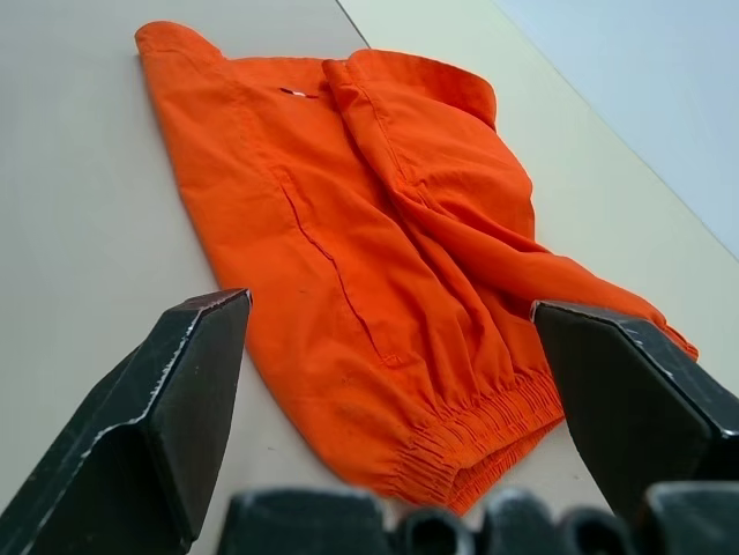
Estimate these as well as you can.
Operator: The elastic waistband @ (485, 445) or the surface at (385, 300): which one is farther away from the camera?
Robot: surface at (385, 300)
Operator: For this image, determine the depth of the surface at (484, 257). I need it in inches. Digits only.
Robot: 10.5
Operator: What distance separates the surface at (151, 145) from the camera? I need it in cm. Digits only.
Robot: 27.2
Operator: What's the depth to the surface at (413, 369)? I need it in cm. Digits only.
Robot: 21.5
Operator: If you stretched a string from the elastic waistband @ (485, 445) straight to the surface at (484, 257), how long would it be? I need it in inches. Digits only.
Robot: 4.4
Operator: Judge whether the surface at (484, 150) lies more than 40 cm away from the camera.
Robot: no
